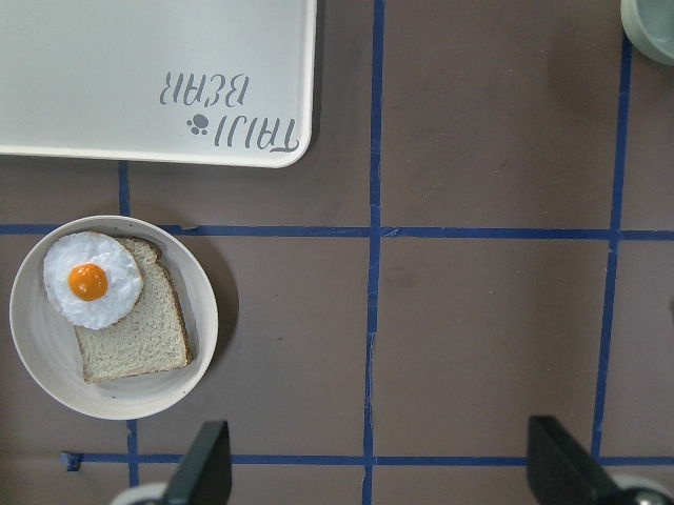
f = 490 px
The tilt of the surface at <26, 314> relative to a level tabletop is 38 deg.
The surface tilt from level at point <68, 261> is 14 deg.
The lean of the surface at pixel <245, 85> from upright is 90 deg.
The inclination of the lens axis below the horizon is 83 deg.
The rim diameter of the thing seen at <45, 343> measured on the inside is 189 millimetres.
